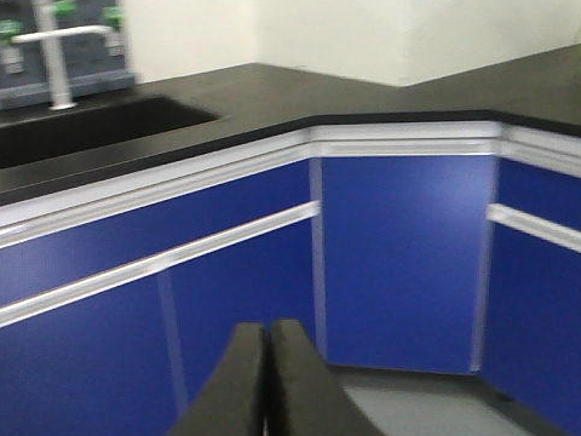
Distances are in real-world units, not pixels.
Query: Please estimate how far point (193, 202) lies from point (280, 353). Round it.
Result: Around 1.1 metres, point to point.
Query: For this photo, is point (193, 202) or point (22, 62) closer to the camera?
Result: Point (193, 202) is closest.
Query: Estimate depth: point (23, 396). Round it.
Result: Roughly 1.1 metres.
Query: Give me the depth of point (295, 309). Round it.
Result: I'd say 1.4 metres.
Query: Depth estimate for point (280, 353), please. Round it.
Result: I'd say 0.1 metres.
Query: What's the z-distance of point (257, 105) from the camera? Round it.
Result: Somewhere near 1.4 metres.
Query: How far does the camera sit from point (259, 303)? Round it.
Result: Depth: 1.4 metres.
